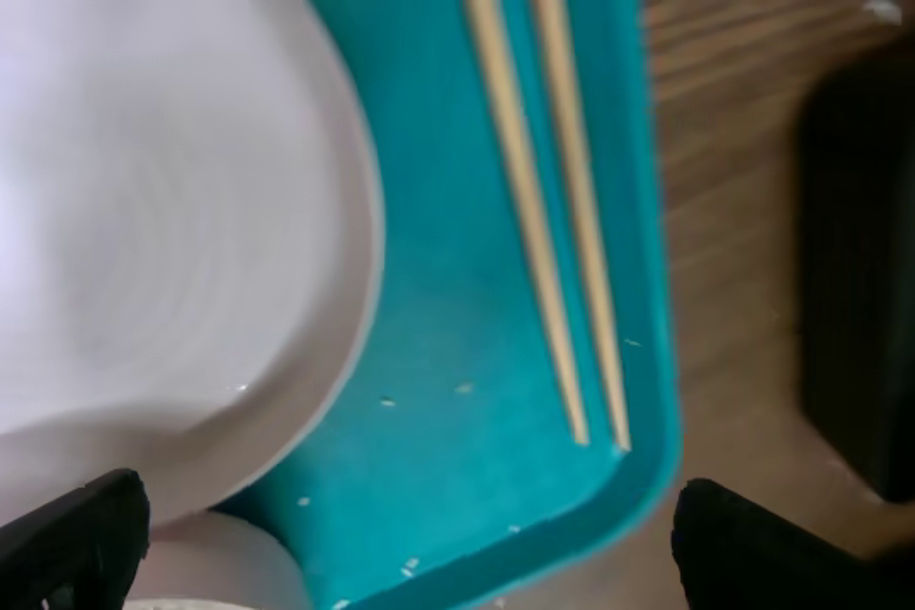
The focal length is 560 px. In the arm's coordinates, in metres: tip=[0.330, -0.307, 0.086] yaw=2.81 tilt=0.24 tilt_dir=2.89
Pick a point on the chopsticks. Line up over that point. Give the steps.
Chopsticks: pixel (533, 220)
Where the gripper would land: (346, 306)
Offset right in the image ~ 0.060 m
Offset up in the image ~ 0.022 m
Image right, in the arm's axes = (cos(yaw), sin(yaw)) = (cos(2.81), sin(2.81)) = (-0.946, 0.326)
Image up, in the arm's axes = (-sin(yaw), cos(yaw)) = (-0.326, -0.946)
Move = offset right * image right + offset up * image up = 0.060 * (-0.946, 0.326) + 0.022 * (-0.326, -0.946) = (-0.064, -0.001) m
Goal = tip + move = (0.330, -0.307) + (-0.064, -0.001) = (0.266, -0.308) m
Distance to move = sqrt((-0.064)**2 + (-0.001)**2) = 0.064 m
Lined up to begin with (within 0.02 m)? 0.064 >= 0.02, so no
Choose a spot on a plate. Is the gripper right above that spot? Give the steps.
Plate: pixel (90, 237)
Where the gripper would land: (346, 306)
Offset right in the image ~ -0.066 m
Offset up in the image ~ 0.025 m
Image right, in the arm's axes = (cos(yaw), sin(yaw)) = (cos(2.81), sin(2.81)) = (-0.946, 0.326)
Image up, in the arm's axes = (-sin(yaw), cos(yaw)) = (-0.326, -0.946)
Move = offset right * image right + offset up * image up = -0.066 * (-0.946, 0.326) + 0.025 * (-0.326, -0.946) = (0.054, -0.045) m
Goal = tip + move = (0.330, -0.307) + (0.054, -0.045) = (0.384, -0.352) m
Distance to move = sqrt(0.054**2 + (-0.045)**2) = 0.070 m
Lined up (within 0.02 m)? 0.070 >= 0.02, so no
